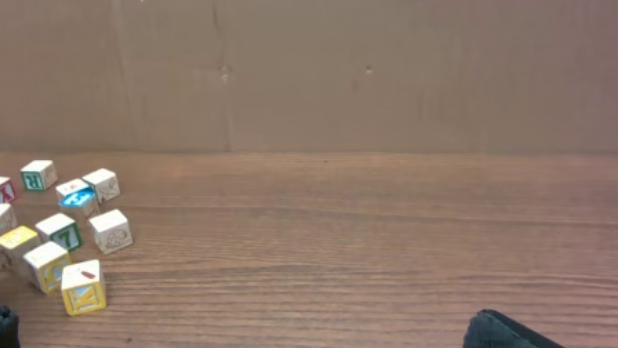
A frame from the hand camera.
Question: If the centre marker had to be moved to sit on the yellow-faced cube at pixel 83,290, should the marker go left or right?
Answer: left

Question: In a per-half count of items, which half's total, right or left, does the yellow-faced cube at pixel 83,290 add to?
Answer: left

